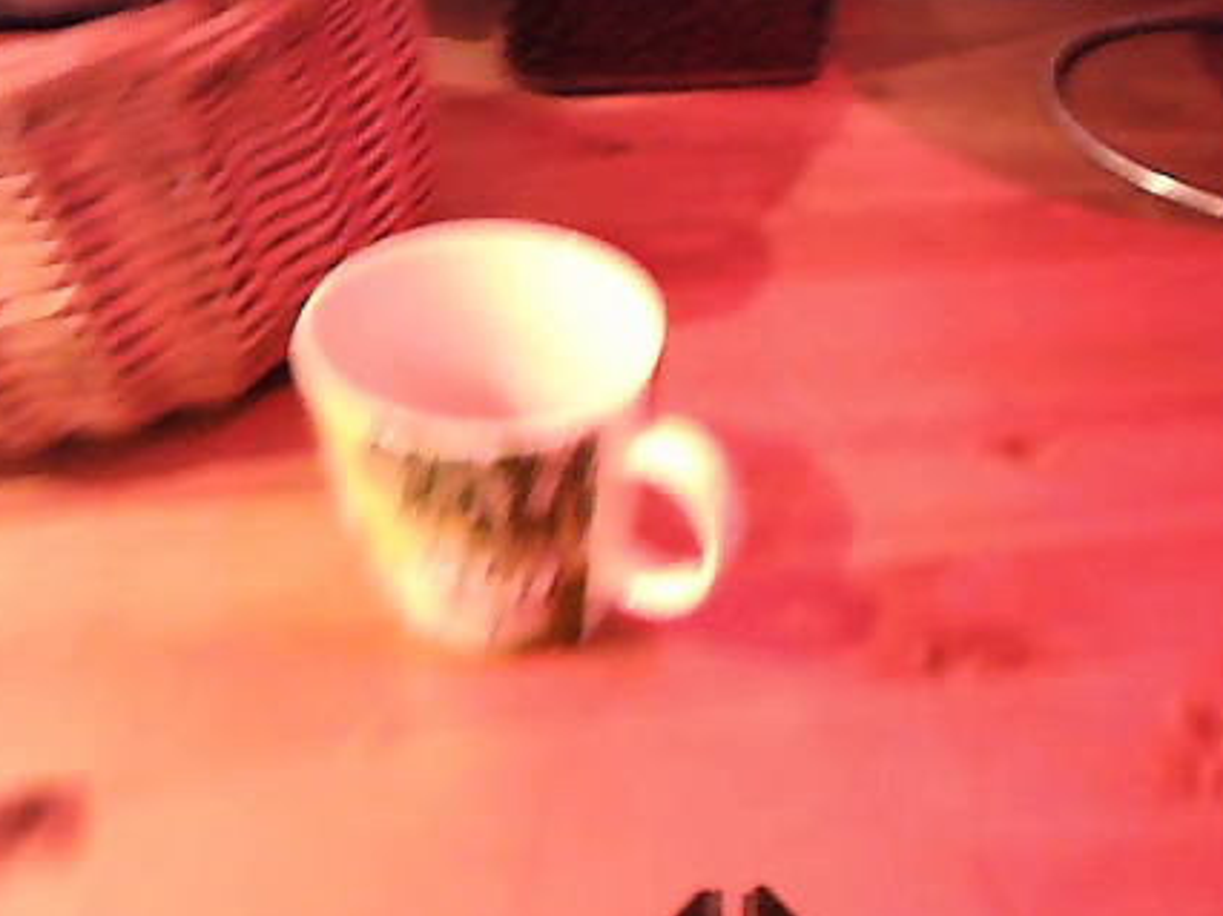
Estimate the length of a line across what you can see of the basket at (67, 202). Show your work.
True span ≈ 10.6 cm
Opposite edges: (48, 36), (148, 425)
Span in the image = √((148 − 48)² + (425 − 36)²) = 402 px
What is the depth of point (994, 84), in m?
0.562
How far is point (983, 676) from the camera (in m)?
0.339
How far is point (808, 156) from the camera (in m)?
0.513
